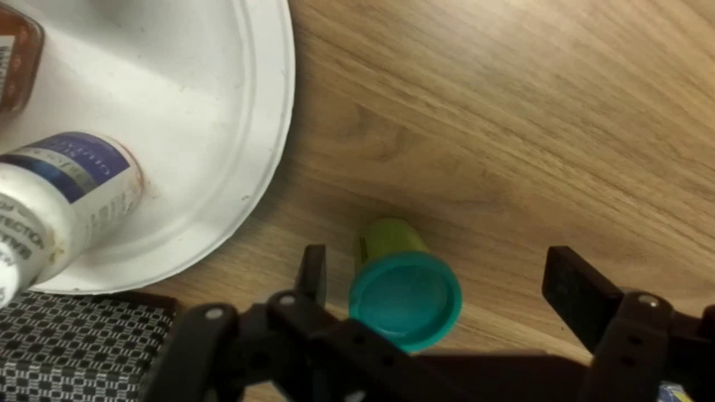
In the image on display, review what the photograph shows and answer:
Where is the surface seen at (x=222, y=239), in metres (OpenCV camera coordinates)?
(-0.065, 0.017, 0.196)

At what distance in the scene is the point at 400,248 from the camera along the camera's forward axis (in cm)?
18.1

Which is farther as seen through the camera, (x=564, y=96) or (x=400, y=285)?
(x=564, y=96)

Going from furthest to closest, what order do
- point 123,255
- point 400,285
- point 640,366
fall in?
point 123,255
point 400,285
point 640,366

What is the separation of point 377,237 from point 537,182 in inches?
3.70

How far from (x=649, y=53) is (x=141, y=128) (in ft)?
0.812

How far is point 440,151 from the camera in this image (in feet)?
0.690

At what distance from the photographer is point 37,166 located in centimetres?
14.6

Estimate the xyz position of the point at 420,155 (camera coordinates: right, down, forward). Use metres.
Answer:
(0.032, -0.025, 0.211)

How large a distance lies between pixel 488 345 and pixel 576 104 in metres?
0.154

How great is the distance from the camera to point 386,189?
21.6 centimetres

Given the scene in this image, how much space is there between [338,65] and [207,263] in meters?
0.126

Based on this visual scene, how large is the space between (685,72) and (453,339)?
190mm

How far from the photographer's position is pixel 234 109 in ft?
0.612

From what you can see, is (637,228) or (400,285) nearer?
(400,285)

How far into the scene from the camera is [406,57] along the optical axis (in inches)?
7.56

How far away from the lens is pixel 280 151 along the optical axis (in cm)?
18.4

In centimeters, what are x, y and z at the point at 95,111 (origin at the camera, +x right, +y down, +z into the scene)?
(-12.1, -4.2, 18.8)

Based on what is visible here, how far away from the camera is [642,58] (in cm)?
20.2

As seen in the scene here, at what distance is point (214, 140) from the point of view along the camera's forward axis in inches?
7.68

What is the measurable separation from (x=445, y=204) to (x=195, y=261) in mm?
131

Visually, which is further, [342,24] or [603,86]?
[603,86]

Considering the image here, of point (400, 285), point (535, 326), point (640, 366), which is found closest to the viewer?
point (640, 366)
